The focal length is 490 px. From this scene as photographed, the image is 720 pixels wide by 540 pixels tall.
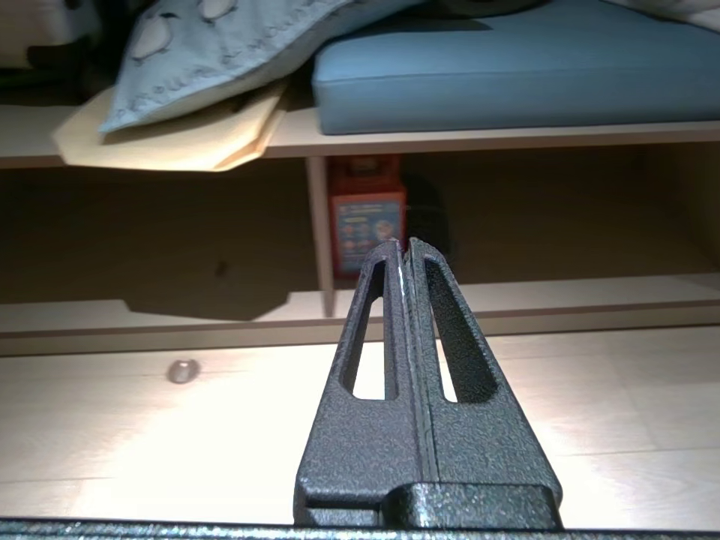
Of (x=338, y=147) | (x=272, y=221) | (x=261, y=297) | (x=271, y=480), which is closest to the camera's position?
(x=338, y=147)

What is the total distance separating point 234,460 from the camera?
0.791 m

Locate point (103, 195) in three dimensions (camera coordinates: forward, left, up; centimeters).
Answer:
(119.3, 62.7, 18.3)

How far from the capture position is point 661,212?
1105mm

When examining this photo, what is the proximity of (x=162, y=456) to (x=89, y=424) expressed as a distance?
15.7 cm

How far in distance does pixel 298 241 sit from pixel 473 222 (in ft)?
1.283

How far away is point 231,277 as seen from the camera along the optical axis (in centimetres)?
99.6

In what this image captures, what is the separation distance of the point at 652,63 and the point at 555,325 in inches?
18.96

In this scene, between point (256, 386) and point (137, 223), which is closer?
point (256, 386)

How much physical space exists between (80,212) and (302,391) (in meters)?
0.711

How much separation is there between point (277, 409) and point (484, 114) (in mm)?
587

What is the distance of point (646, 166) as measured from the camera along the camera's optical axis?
47.04 inches

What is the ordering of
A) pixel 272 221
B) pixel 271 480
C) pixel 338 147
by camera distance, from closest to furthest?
1. pixel 338 147
2. pixel 271 480
3. pixel 272 221

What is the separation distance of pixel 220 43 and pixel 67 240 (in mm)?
661

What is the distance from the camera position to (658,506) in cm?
71.9

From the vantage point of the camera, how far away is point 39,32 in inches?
27.39

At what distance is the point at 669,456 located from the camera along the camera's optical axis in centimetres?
77.3

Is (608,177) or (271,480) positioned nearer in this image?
(271,480)

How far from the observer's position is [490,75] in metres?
0.647

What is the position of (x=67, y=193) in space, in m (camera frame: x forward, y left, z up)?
(1.201, 0.721, 0.190)

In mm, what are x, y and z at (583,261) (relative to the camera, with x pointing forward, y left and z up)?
(1000, -457, 18)

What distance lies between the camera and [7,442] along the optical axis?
824 mm

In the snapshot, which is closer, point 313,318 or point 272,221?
point 313,318
